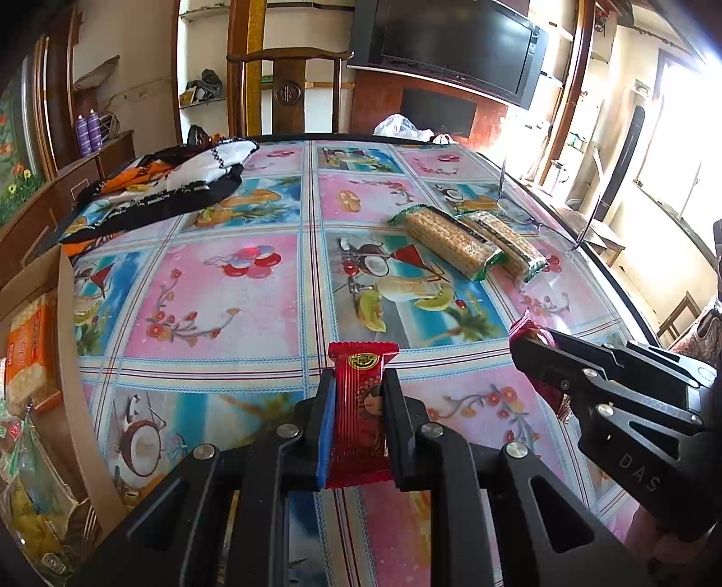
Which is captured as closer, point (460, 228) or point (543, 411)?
point (543, 411)

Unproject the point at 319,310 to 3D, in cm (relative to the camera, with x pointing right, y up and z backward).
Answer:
(-2.6, -0.5, -18.2)

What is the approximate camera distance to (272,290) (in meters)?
0.190

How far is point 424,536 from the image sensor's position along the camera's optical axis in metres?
0.095

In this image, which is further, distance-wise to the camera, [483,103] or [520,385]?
[483,103]

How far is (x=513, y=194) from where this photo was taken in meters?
0.354

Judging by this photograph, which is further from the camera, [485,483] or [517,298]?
[517,298]

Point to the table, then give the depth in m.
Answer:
(235, 289), 0.186 m

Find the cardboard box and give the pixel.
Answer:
[72, 361]

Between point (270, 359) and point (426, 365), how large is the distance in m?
0.093

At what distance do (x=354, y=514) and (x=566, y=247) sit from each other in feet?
1.177

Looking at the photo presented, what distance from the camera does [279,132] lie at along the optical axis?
0.841 metres

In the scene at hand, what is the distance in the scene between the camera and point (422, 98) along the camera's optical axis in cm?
124.3

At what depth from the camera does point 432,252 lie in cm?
24.3

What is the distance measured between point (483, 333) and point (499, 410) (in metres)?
0.060

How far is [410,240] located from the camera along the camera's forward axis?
0.252 metres

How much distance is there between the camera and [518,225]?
0.301 metres

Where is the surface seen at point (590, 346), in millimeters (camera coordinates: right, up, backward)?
(125, -23, -110)

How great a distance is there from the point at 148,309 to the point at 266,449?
0.165m
